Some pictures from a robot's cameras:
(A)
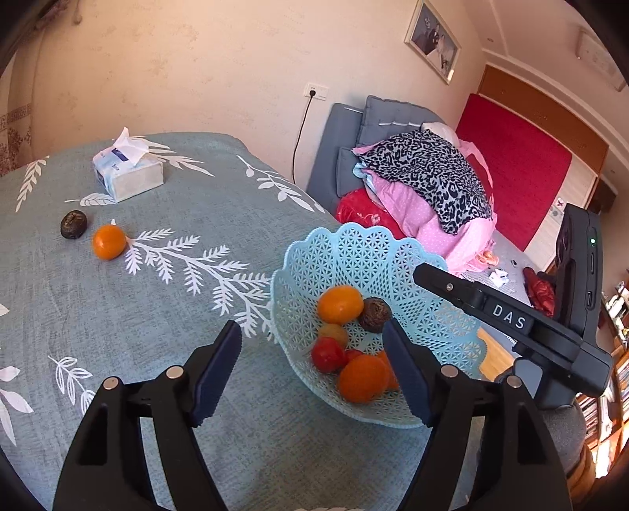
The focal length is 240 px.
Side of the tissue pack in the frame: left.
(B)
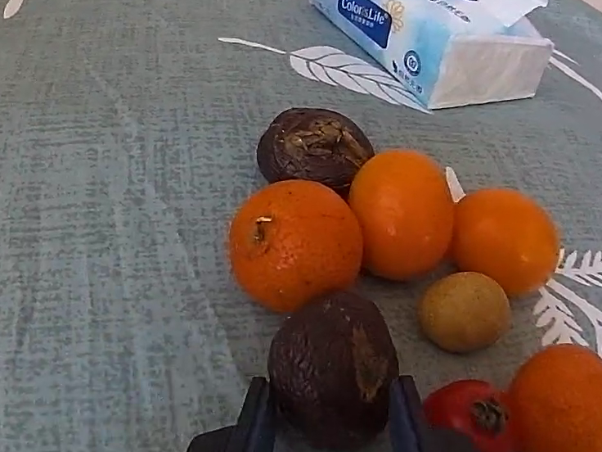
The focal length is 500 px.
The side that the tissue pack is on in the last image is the right.
